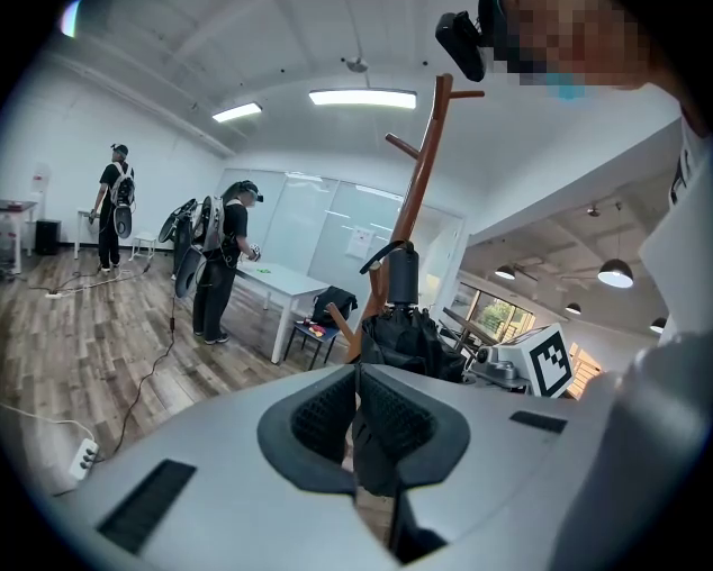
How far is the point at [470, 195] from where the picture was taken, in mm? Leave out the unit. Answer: 2133
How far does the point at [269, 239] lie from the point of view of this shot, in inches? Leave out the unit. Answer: 116.0
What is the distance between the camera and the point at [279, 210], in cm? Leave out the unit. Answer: 290.1
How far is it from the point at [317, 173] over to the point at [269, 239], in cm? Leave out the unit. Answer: 152.6
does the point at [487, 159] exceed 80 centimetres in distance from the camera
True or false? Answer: True.
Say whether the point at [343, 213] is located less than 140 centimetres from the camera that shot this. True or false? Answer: False.
